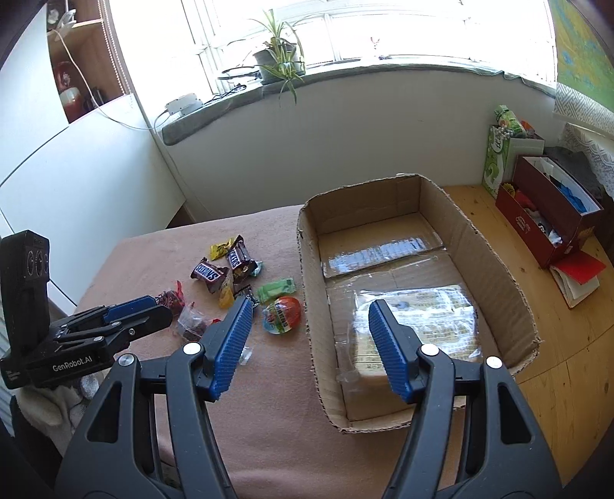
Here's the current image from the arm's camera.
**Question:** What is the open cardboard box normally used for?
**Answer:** It is normally used for holding, storing or carrying things.

**Question:** Please verify whether the lens is less than 10 in from the green carton located at (499, 153).
**Answer:** No.

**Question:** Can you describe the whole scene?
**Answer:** A robot gripper with blue fingertips is over a pinkish-brown surface where small wrapped sweets lie scattered beside an open cardboard box holding a plastic-wrapped item. Behind them, a curved white wall runs under a bright window with a potted plant on the sill. On the right, a red box and other items sit on a wooden surface.

**Question:** Please estimate how far the green carton located at (499, 153) lies from the point located at (283, 314). Give it in inches.
**Answer:** 31.4 in.

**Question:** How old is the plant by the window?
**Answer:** The photo can't show its age.

